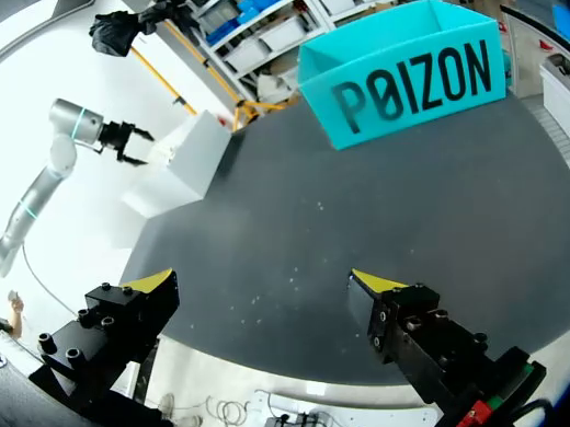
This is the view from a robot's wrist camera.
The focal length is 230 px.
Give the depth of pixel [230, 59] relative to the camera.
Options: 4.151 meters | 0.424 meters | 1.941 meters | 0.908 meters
1.941 meters
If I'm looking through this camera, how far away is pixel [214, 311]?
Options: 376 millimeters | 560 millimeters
376 millimeters
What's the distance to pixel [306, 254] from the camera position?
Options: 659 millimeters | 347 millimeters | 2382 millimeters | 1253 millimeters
347 millimeters
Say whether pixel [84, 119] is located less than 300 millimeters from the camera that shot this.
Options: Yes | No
No
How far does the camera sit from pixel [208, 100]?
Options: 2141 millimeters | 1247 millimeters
2141 millimeters
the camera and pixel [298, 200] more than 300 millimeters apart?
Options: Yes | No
Yes
